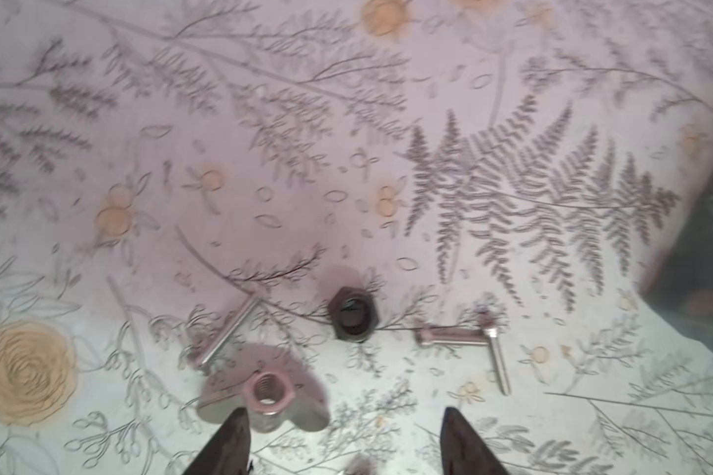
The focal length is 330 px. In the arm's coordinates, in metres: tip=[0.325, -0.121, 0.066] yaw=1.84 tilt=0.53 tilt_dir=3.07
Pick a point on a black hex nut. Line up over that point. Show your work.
Black hex nut: pixel (352, 310)
Where the gripper would land: (326, 353)
Error right in the picture ~ 0.010 m
Error up in the picture ~ 0.019 m
Picture right, in the arm's axes = (cos(yaw), sin(yaw)) = (cos(1.84), sin(1.84)) = (-0.266, 0.964)
Picture up, in the arm's axes = (-sin(yaw), cos(yaw)) = (-0.964, -0.266)
Move = error right * picture right + error up * picture up = 0.010 * (-0.266, 0.964) + 0.019 * (-0.964, -0.266) = (-0.021, 0.005) m
Target = tip + move = (0.325, -0.121) + (-0.021, 0.005) = (0.304, -0.116) m
Length of the move = sqrt((-0.021)**2 + 0.005**2) = 0.022 m
Lined up already (within 0.02 m)? 0.022 >= 0.02, so no
